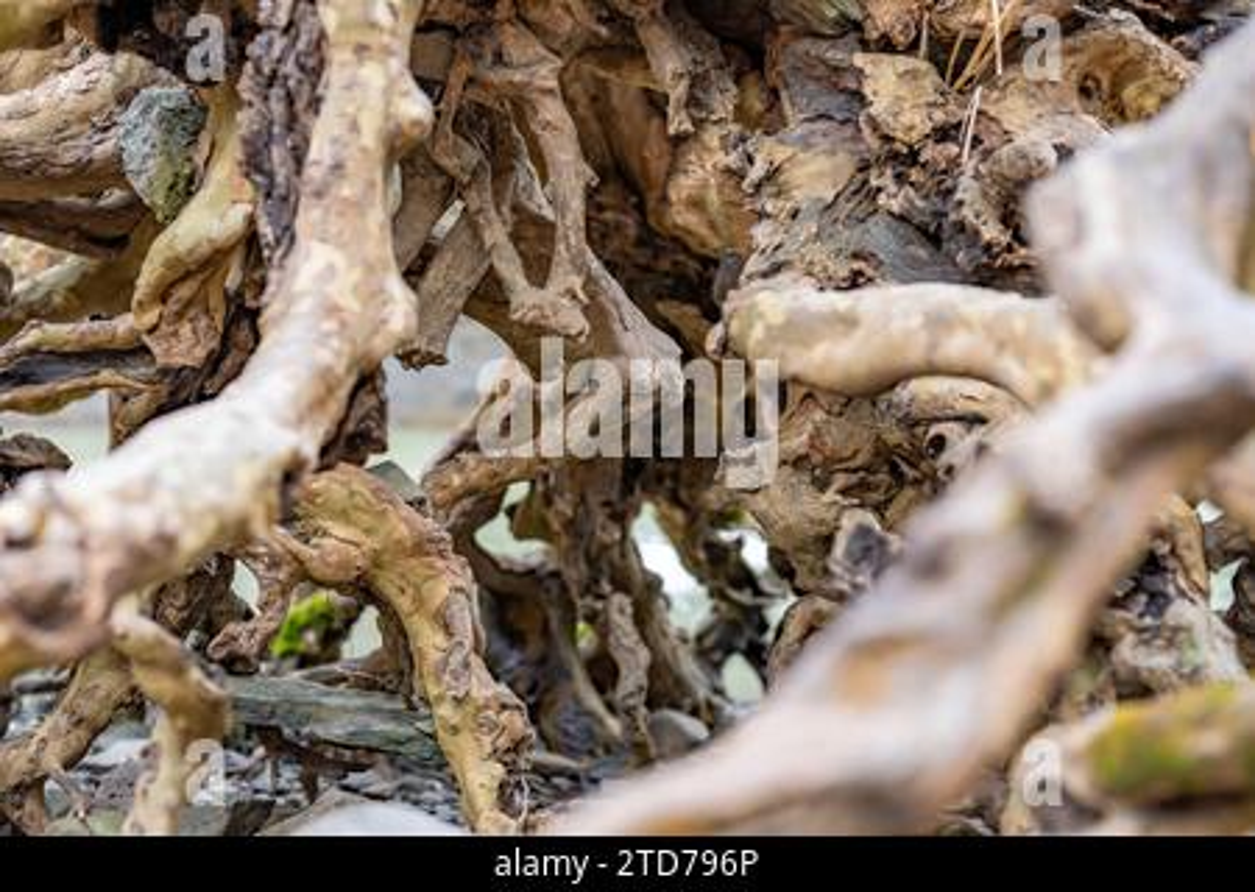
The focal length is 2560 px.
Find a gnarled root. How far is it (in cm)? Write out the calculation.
Position in the image: (430, 628)
Edges: (336, 469), (525, 812)
Size in pixels = sqrt((525 - 336)^2 + (812 - 469)^2) = 392 px
Physical size: about 40.2 cm
Depth = focal length * physical size / size in pixels = 2560 * 40.2 / 392 = 262.5 cm
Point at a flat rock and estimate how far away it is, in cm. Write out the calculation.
Position in the image: (336, 717)
Edges: (227, 687), (439, 745)
Size in pixels = sqrt((439 - 227)^2 + (745 - 687)^2) = 220 px
Physical size: about 25.5 cm
Depth = focal length * physical size / size in pixels = 2560 * 25.5 / 220 = 296.7 cm
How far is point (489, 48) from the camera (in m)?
2.642
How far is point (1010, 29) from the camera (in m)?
2.578
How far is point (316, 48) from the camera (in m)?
2.211
